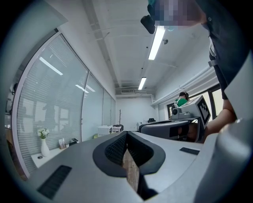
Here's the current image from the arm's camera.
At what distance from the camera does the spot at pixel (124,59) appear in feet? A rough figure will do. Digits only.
7

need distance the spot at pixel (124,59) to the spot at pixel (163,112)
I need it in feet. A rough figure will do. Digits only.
12

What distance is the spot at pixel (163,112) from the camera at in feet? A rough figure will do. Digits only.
12

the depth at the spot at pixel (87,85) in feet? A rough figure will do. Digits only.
4

